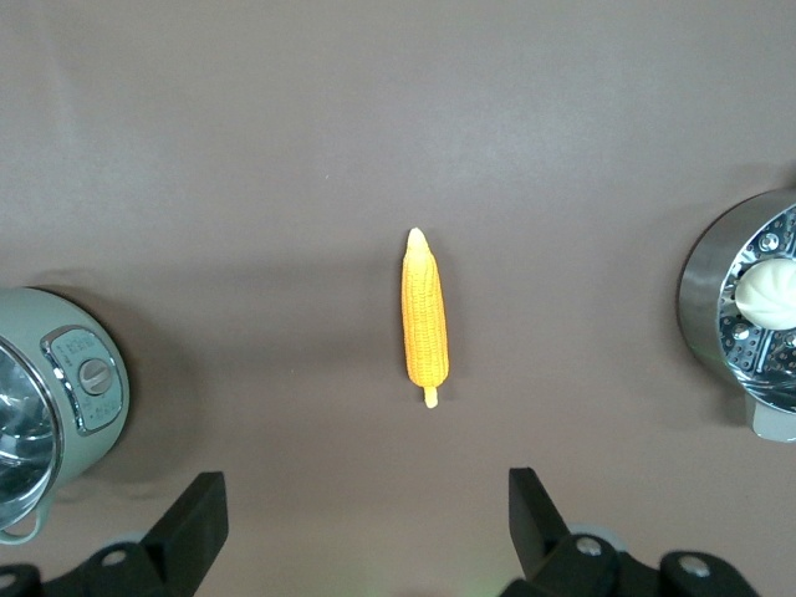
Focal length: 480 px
<question>Wider than 3 inches? I mean the corn.</question>
<answer>Nope.</answer>
<question>The corn, length end to end in inches? Answer in a sentence.</question>
<answer>It's 8.4 inches long.</answer>
<question>In three-dimensional space, how far apart are the lid at pixel <26, 416> and the corn at pixel <424, 330> in inches? Tell me briefly.</question>
<answer>17.6 inches</answer>
